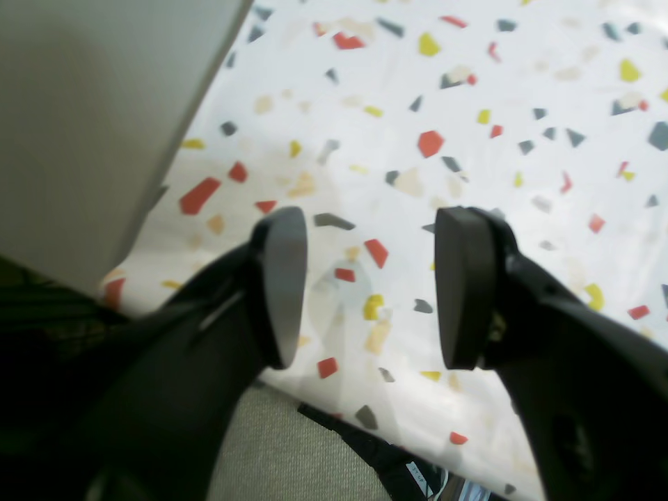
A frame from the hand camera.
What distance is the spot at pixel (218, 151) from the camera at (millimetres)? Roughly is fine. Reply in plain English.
Approximately 192 millimeters.
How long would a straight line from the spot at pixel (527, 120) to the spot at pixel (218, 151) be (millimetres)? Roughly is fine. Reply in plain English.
Looks like 152 millimeters.
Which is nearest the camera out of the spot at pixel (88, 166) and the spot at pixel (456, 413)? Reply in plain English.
The spot at pixel (456, 413) is closest.
